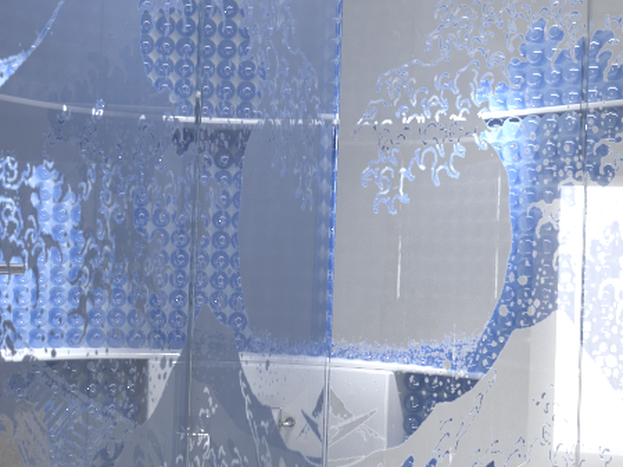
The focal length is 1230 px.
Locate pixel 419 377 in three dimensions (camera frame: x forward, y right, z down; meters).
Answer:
(4.28, 0.37, 0.50)

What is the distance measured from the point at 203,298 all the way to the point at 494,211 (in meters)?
1.18

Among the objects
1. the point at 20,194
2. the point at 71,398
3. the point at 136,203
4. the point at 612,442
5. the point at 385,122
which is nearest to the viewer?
the point at 20,194

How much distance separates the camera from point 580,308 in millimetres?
4088

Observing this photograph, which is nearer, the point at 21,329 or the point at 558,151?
the point at 21,329

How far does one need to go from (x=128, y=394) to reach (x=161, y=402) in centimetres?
19

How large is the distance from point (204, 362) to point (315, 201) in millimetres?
987

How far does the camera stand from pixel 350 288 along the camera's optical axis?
4380 millimetres

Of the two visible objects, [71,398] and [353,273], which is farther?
[353,273]

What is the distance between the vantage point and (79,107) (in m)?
2.93

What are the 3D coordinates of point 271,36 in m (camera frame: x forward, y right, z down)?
(3.94, -0.13, -0.63)

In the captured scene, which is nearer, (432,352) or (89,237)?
(89,237)

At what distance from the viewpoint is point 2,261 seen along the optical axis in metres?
2.66

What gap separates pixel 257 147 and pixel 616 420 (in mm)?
1479

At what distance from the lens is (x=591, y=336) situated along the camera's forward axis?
13.4ft

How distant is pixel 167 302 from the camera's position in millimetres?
3371

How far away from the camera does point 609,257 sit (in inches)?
161

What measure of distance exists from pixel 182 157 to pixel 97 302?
0.58 metres

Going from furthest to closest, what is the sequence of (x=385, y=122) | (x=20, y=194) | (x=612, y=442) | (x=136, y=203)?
(x=385, y=122) → (x=612, y=442) → (x=136, y=203) → (x=20, y=194)

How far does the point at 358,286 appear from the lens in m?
4.37

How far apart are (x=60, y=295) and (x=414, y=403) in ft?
5.75

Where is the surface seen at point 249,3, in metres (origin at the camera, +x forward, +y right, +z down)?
(3.77, -0.19, -0.71)

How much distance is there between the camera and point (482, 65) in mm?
4237
